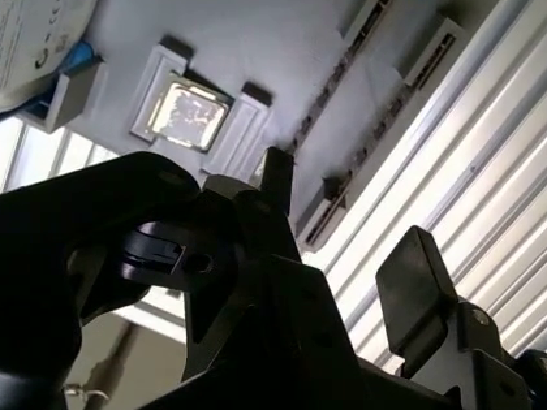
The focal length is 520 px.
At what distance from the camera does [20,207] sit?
0.090 metres

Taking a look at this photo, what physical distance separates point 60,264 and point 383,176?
0.805 ft

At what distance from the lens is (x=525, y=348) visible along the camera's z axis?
1.178ft

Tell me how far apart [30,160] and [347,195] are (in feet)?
0.618

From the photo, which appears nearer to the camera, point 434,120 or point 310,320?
point 310,320

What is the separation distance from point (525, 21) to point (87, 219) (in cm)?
25.0

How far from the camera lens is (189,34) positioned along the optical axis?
0.271 metres

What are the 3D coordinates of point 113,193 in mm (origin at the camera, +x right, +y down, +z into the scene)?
(-30, -2, 101)

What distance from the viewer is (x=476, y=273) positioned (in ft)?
1.089

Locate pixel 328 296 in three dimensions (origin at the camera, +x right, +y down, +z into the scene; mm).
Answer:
(10, 17, 93)

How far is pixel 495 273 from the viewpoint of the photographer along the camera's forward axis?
33.1 cm

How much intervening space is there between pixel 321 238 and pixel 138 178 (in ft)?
0.649

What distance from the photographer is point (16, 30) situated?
207mm

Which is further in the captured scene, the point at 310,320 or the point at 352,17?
the point at 352,17

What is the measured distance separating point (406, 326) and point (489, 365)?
3.7 cm

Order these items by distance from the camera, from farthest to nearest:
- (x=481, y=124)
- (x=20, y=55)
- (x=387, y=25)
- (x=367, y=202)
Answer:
(x=367, y=202), (x=481, y=124), (x=387, y=25), (x=20, y=55)

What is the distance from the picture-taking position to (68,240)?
0.288ft

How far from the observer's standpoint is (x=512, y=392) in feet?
0.282

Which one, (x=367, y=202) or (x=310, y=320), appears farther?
(x=367, y=202)

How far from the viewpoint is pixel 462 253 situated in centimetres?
32.6

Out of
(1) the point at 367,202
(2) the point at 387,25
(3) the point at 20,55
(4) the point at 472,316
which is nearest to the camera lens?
(4) the point at 472,316

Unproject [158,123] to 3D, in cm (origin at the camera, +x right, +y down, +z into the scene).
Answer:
(-6.1, -4.3, 28.4)

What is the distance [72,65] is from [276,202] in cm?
18.4
